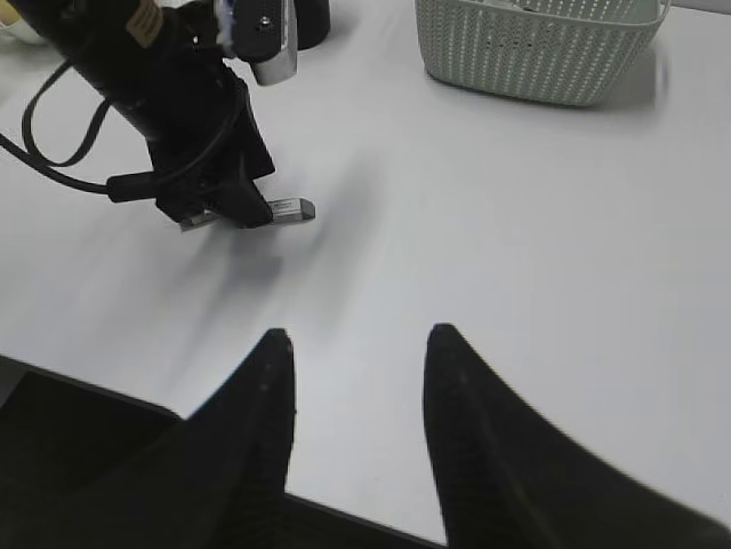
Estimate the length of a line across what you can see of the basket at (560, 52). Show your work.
True span: about 16.9 cm
Opposite edges: (422, 53), (637, 53)
Apparent span = 637 - 422 = 215 px
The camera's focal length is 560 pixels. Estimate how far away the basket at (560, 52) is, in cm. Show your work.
Depth = focal length * true span / apparent span = 560 * 16.9 / 215 = 44.0 cm
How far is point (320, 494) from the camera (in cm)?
29.9
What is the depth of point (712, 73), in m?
0.506
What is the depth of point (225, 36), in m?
0.270
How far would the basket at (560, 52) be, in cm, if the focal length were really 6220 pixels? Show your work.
Depth = focal length * true span / apparent span = 6220 * 16.9 / 215 = 488.9 cm
